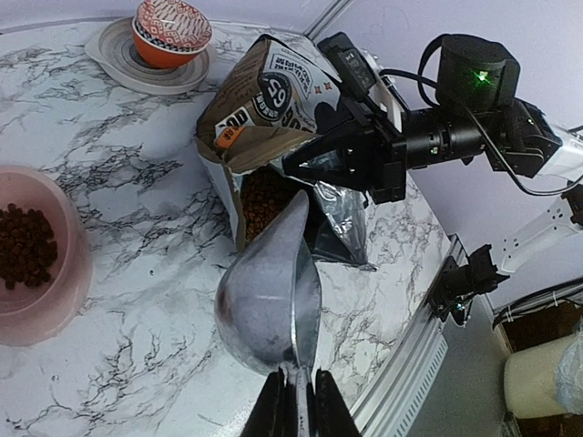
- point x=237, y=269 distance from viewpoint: 0.110m.
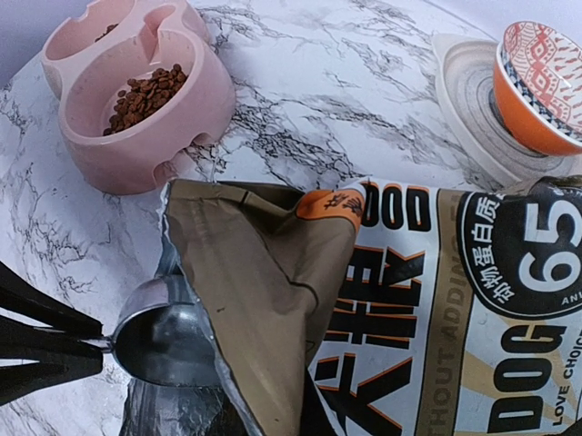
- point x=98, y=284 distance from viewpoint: 0.204m.
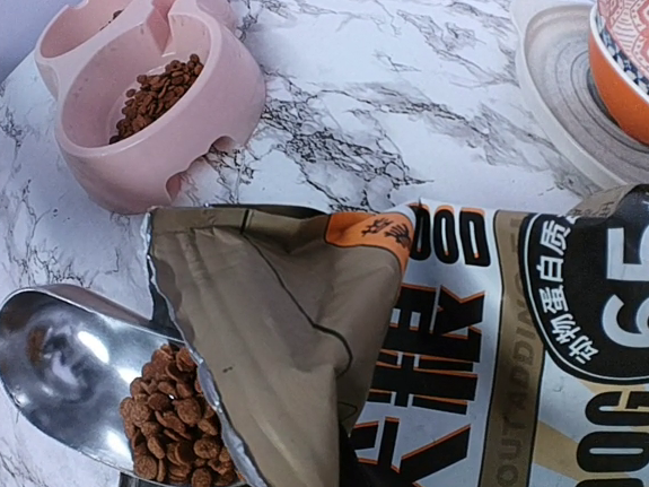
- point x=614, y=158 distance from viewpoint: 0.193m.
